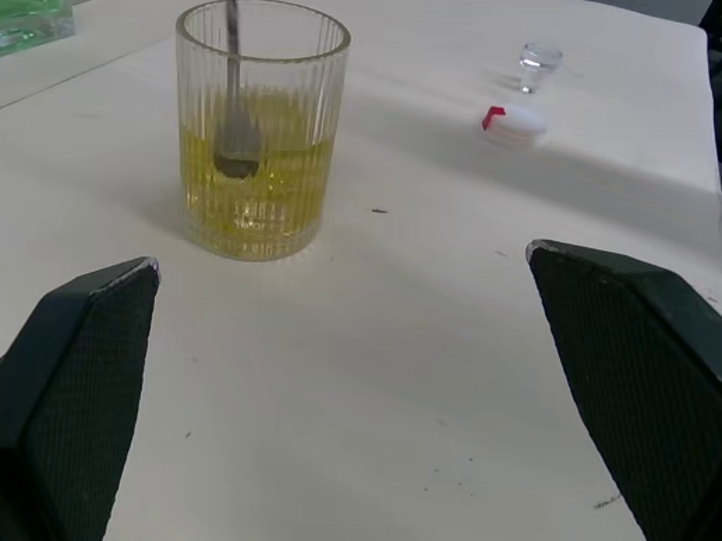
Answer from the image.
> Is the white cap's width under 6 cm?
A. No B. Yes
B. Yes
